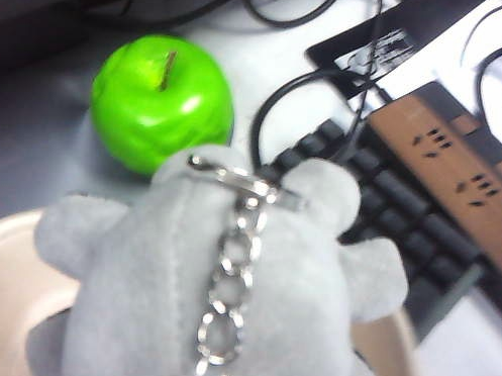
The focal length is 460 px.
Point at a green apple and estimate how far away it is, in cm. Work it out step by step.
Pixel: (161, 101)
Endpoints: (94, 127), (222, 74)
Apparent size = √((222 - 94)² + (127 - 74)²) = 139 px
True size ≈ 7.7 cm
Distance from the camera = focal length · true size / apparent size = 460 · 7.7 / 139 = 25.5 cm
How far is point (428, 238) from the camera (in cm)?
26.8
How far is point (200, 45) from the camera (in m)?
0.384
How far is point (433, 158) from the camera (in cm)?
30.6
